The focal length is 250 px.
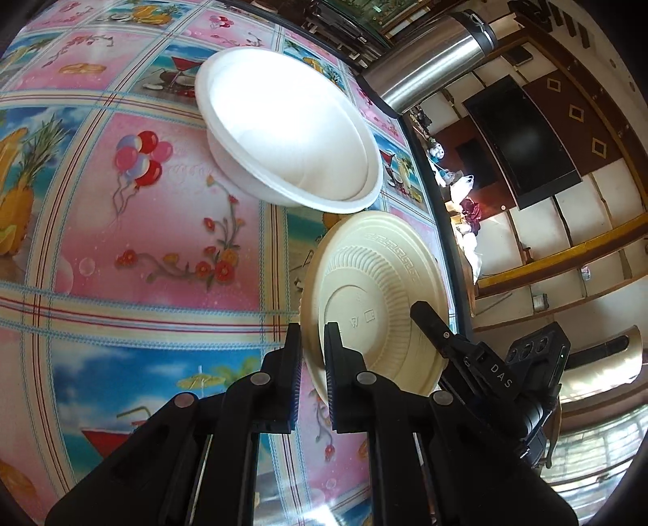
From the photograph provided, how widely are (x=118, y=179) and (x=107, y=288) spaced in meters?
0.06

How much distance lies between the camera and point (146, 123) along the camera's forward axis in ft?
0.41

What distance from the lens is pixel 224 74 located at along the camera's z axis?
117 mm

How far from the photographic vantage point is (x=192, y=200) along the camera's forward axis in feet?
0.44

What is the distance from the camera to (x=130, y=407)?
8.3 centimetres

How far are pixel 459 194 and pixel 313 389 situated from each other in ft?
7.16

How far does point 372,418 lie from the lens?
60mm

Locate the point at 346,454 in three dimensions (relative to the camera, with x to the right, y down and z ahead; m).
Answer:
(0.026, 0.144, 0.148)

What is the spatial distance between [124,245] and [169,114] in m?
0.11

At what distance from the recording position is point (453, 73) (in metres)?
0.30

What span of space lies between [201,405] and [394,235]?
16.1 centimetres

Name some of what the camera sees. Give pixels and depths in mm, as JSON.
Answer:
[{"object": "white bowls", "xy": [288, 137], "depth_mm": 200}]

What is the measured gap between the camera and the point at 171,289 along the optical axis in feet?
0.38

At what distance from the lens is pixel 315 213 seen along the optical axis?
197mm

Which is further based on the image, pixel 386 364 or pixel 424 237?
pixel 424 237

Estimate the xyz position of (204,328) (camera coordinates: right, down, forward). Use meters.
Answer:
(-0.057, 0.034, 0.121)

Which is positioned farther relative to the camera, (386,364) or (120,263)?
(386,364)
